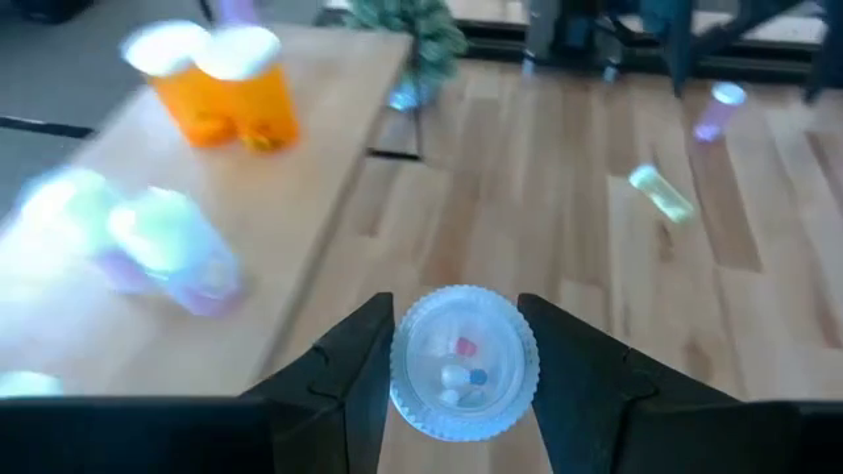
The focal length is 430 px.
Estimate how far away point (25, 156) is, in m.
1.87
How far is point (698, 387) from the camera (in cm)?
6.2
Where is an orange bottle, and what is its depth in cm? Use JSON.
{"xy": [239, 58], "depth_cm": 24.2}
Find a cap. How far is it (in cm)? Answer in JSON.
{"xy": [464, 361], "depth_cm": 8.8}
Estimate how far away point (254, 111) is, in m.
0.27
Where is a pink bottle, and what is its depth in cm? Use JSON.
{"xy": [727, 92], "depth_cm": 44.3}
